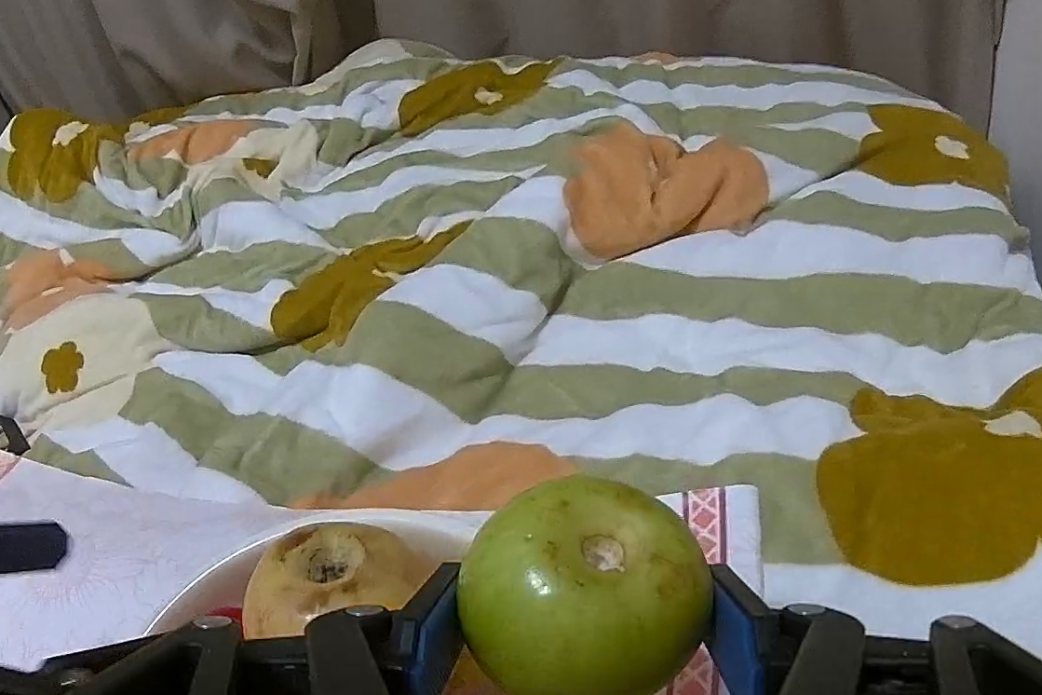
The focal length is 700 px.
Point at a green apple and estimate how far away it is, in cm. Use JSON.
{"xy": [585, 595], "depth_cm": 10.9}
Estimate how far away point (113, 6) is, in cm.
95.8
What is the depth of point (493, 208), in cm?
67.1
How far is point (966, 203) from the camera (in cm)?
63.8
